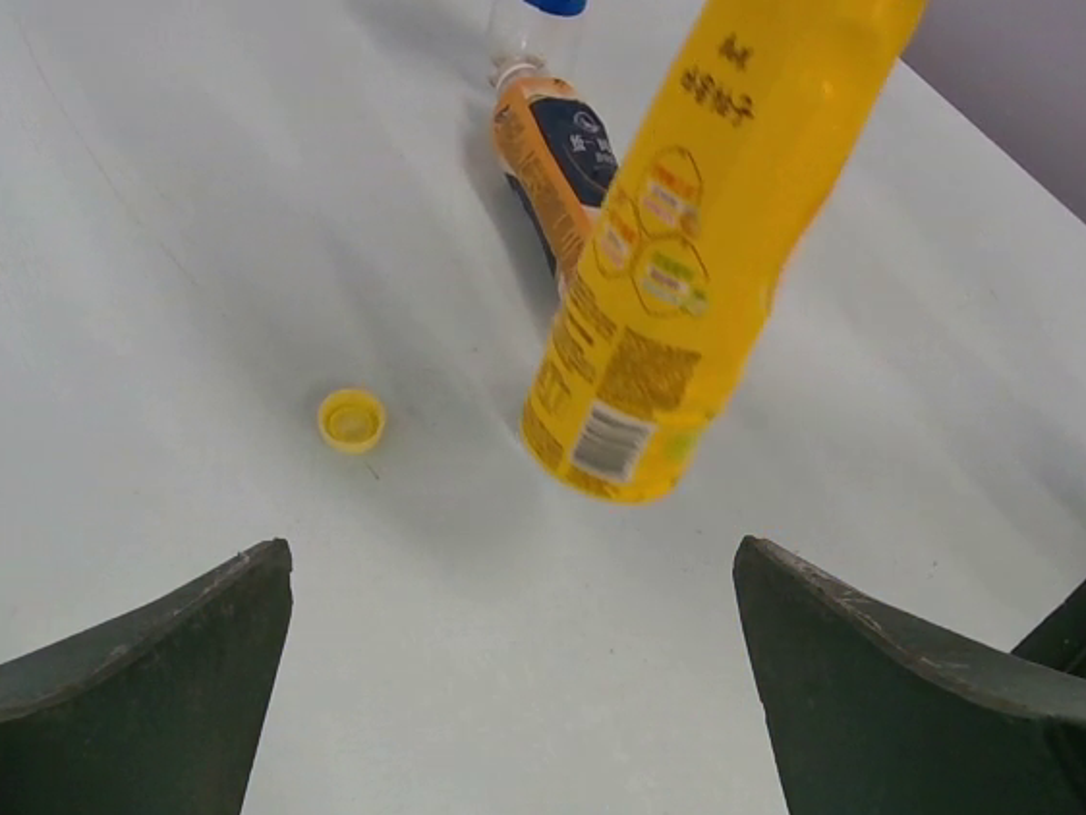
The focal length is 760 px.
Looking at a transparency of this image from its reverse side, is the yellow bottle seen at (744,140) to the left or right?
left
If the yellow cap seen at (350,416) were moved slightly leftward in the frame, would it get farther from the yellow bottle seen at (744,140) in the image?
yes
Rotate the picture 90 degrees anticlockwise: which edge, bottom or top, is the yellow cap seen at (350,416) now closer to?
bottom
